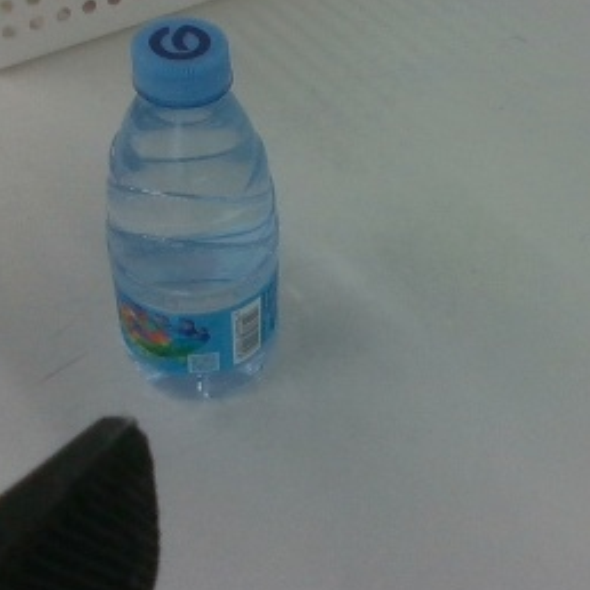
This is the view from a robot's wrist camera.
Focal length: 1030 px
Which side of the photo is the bottle at (x=193, y=197) on, right or left? Return JSON.
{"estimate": "left"}
Cropping in from just one edge, from which edge, bottom or top, would the blue cap at (x=177, y=51) survive longer than the bottle at (x=193, y=197)? Return JSON.
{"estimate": "bottom"}
Suppose you tipped the photo onto its side so its top edge faced right. Which of the blue cap at (x=177, y=51) or the bottle at (x=193, y=197) would sit nearer the right edge? Return JSON.
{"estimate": "the blue cap"}
Looking at this photo's reflection in a mirror, which side of the picture is the bottle at (x=193, y=197) on, right or left? Return JSON.
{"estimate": "right"}
